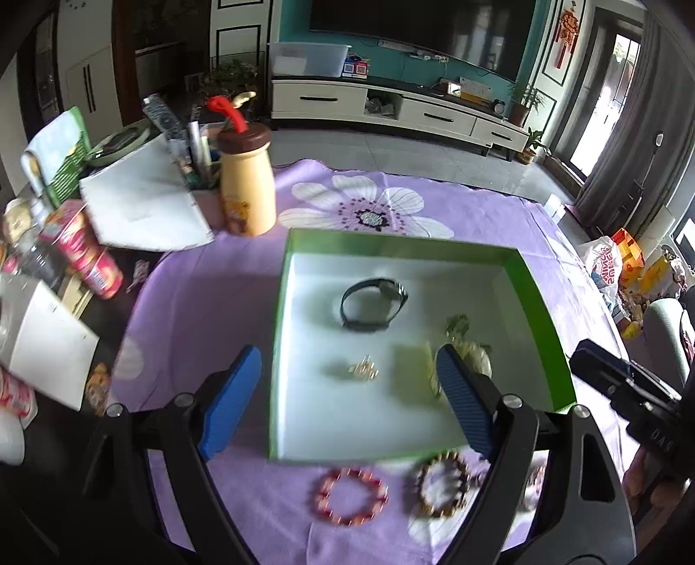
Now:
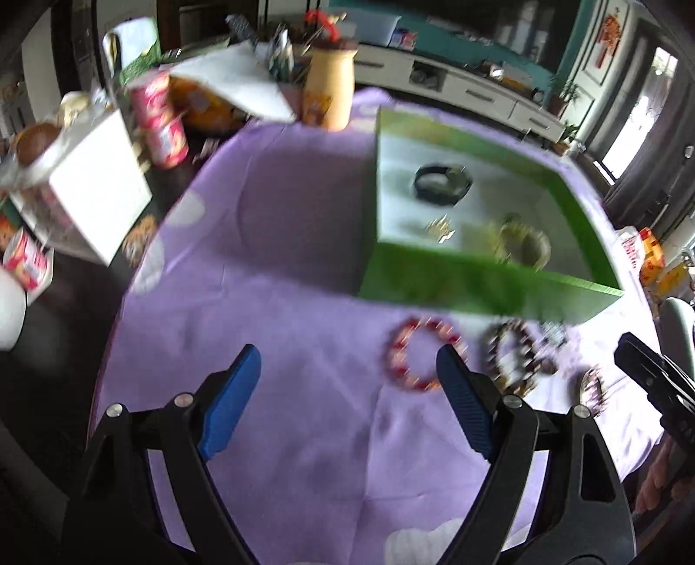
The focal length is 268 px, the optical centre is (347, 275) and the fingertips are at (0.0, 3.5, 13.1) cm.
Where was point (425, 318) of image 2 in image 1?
[346, 470]
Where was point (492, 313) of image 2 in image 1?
[417, 453]
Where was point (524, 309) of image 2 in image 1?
[455, 440]
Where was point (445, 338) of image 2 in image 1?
[368, 482]
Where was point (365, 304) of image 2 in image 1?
[288, 465]
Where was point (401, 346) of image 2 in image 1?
[325, 495]
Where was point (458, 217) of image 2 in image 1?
[392, 338]
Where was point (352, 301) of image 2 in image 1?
[276, 464]
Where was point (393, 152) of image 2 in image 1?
[313, 270]
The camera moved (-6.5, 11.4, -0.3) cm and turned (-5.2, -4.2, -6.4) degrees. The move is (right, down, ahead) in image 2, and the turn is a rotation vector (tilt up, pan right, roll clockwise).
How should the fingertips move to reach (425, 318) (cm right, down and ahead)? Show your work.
Match in image 1: (346, 470)
Lens distortion: too large to triangulate
Depth by eye ≈ 20.2 cm
Right of the camera ≈ 6.2 cm
Down from the camera ≈ 3.4 cm
From the fingertips = (right, down, depth) - fingertips = (6.2, 3.4, 20.2) - (0.0, 3.5, 13.1) = (6.2, -0.1, 7.1) cm
Between the fingers? no
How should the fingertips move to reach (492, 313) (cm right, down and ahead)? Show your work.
Match in image 1: (417, 453)
Lens distortion: too large to triangulate
Depth by eye ≈ 20.5 cm
Right of the camera ≈ 12.6 cm
Down from the camera ≈ 3.2 cm
From the fingertips = (right, down, depth) - fingertips = (12.6, 3.2, 20.5) - (0.0, 3.5, 13.1) = (12.6, -0.3, 7.4) cm
Between the fingers? no
